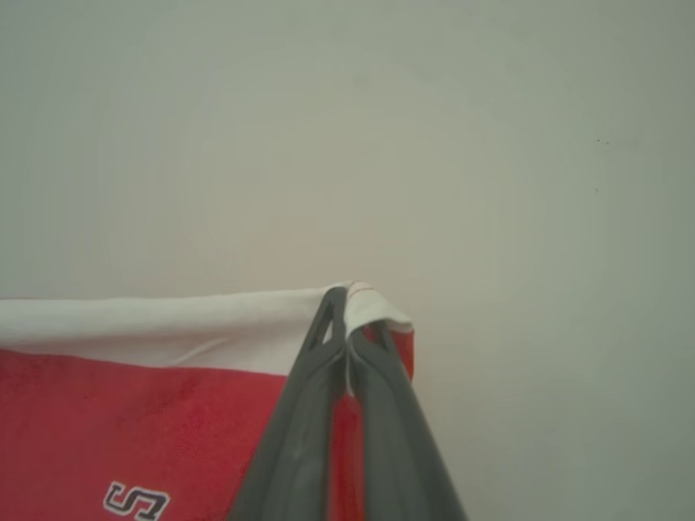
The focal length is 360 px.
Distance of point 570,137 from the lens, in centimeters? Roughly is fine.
22 cm.
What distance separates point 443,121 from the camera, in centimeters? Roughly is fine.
24 cm.
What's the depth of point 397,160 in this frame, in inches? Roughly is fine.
10 in.
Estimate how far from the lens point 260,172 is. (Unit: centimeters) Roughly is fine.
27 cm.
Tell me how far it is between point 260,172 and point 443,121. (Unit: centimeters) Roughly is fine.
13 cm.
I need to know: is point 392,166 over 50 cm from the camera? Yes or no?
No.
